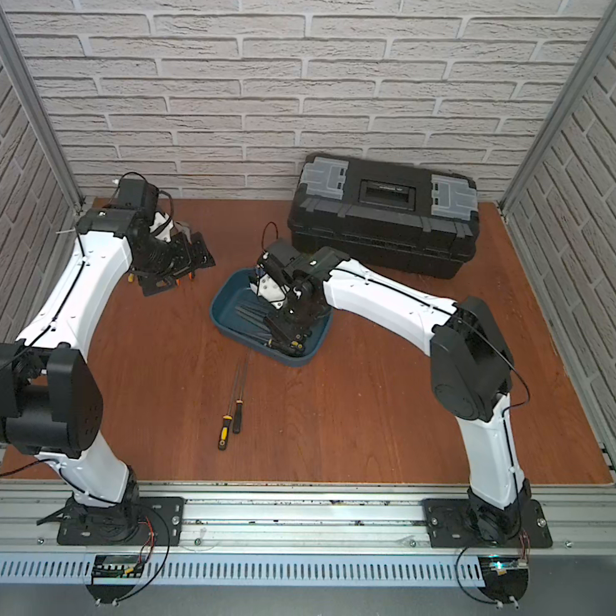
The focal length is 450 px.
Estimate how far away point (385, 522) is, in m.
0.771
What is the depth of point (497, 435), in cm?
58.0
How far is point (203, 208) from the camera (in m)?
1.220
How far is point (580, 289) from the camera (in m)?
0.989
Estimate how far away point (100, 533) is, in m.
0.693
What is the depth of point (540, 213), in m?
1.139
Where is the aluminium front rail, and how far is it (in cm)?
(257, 536), 74.5 cm
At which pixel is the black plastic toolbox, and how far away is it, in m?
(393, 217), 0.972 m
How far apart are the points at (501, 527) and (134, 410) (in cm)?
64.4
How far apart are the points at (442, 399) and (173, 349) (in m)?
0.580
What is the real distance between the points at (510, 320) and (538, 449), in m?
0.274
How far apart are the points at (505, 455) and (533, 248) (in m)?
0.720
